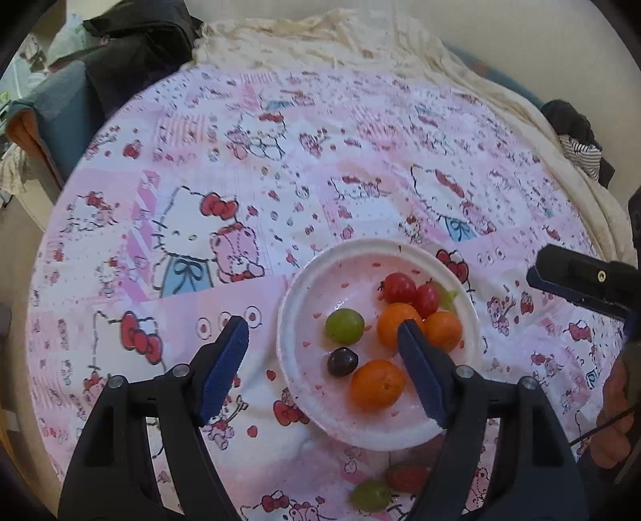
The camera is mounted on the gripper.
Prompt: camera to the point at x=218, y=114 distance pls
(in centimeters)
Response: ~34.2 centimeters

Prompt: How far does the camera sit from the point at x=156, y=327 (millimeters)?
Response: ~166 millimeters

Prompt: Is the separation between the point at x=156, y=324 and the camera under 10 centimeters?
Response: no

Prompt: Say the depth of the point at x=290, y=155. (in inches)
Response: ~12.5 inches

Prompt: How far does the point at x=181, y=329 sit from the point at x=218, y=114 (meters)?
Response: ~0.351 meters

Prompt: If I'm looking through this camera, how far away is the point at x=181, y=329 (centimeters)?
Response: ~17.5 centimeters

